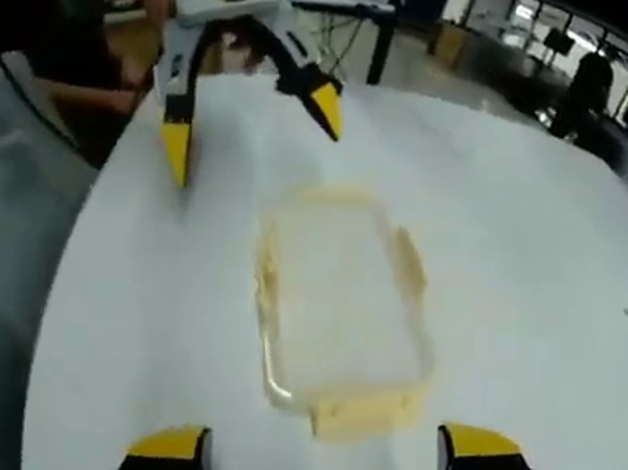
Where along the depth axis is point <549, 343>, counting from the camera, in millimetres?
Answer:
About 220 mm
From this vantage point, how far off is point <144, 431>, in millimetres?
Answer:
About 138 mm
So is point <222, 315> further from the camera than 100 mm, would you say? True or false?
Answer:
True
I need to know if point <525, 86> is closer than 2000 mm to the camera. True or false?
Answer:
False
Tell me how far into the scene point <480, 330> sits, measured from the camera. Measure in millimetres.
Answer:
About 220 mm
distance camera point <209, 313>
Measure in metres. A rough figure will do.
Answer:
About 0.20 m
